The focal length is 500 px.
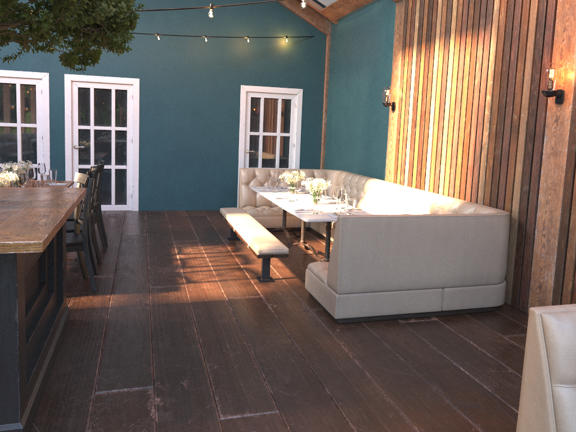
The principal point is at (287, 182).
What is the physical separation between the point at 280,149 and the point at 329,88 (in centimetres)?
141

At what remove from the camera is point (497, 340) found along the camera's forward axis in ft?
12.2

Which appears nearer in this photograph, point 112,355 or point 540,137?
point 112,355

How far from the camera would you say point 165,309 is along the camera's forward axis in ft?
13.3

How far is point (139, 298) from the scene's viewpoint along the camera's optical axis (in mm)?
4280

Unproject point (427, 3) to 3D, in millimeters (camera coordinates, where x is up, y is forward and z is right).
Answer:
(2089, 5815, 1633)

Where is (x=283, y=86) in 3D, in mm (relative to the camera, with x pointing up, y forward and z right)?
(1719, 8905, -86)

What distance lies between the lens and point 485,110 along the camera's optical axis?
4.82 m

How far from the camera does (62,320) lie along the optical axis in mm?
3485

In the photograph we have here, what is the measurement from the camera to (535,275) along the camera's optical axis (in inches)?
166

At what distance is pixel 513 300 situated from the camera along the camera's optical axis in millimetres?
4443

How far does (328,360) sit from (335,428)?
0.75 metres

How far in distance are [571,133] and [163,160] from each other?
6322 mm

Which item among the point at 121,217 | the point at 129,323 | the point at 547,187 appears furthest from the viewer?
the point at 121,217

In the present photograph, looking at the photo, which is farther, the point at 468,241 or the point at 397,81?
the point at 397,81

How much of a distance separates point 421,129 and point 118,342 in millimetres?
4113

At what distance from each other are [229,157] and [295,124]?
135 centimetres

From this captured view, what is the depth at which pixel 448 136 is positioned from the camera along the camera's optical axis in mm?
5434

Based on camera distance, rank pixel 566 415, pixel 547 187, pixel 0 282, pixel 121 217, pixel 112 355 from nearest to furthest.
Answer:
pixel 566 415, pixel 0 282, pixel 112 355, pixel 547 187, pixel 121 217

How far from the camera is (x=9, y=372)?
2.25 m

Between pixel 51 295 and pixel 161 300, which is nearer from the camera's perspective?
pixel 51 295

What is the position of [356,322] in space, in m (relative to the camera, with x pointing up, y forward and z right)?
(-1.11, 3.94, 0.55)

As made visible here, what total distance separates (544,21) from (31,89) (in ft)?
23.6
